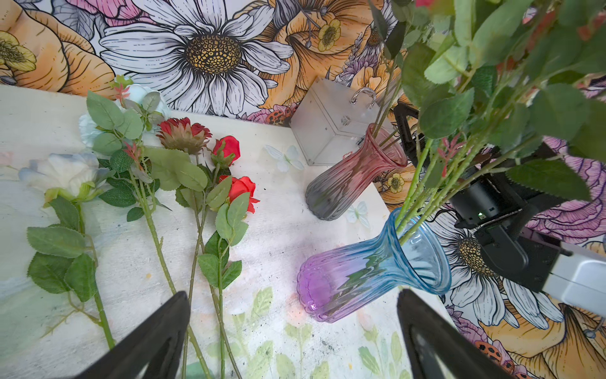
Query: What forward advance puts the fingertips level with the red flowers @ (240,188)? A rough figure will do.
Result: 0.26 m.
Query: Is the gripper currently to the right of the red flowers @ (240,188), so that it must move left?
Result: Yes.
